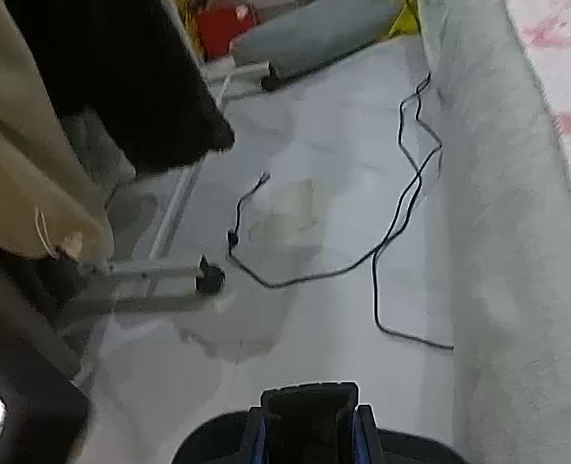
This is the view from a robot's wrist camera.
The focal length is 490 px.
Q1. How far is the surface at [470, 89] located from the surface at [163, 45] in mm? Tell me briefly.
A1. 311 mm or so.

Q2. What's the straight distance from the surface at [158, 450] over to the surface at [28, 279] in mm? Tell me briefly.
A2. It's about 371 mm.

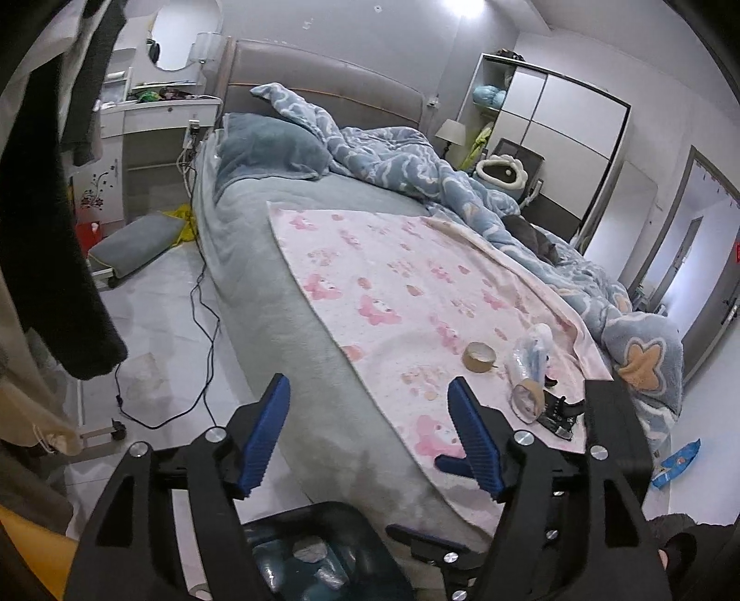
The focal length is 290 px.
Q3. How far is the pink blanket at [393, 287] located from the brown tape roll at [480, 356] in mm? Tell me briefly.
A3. 181 mm or so.

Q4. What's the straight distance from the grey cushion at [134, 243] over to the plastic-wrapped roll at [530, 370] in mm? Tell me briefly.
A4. It's about 1352 mm.

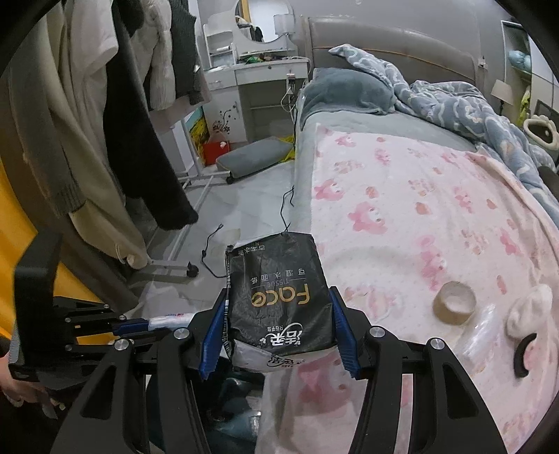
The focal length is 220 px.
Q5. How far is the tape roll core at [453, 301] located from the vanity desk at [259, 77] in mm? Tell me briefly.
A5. 1506 mm or so.

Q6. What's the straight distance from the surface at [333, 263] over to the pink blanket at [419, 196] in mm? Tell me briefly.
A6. It's about 200 mm.

